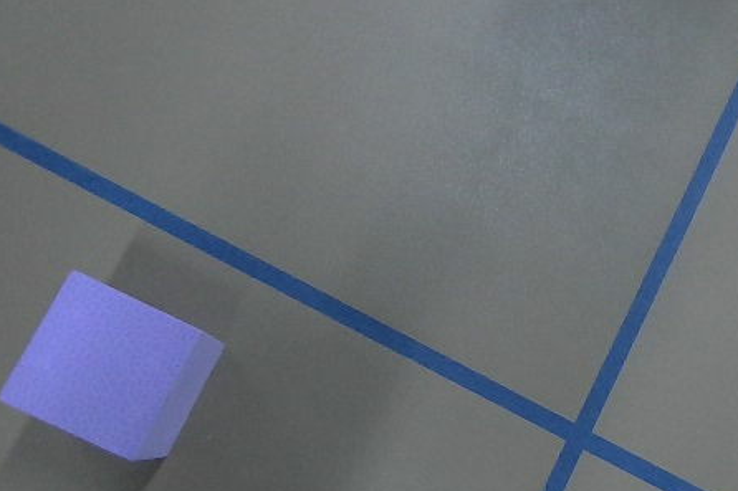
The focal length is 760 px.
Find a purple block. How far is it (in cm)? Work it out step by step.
Pixel: (111, 371)
Opposite edges: (35, 332), (189, 409)
Span in the image = √((189 - 35)² + (409 - 332)²) = 172 px
True span ≈ 7.4 cm
Depth = focal length × true span / span in the image = 760 × 7.4 / 172 = 32.7 cm
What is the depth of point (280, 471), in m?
0.377
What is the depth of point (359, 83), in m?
0.412
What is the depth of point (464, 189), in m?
0.410
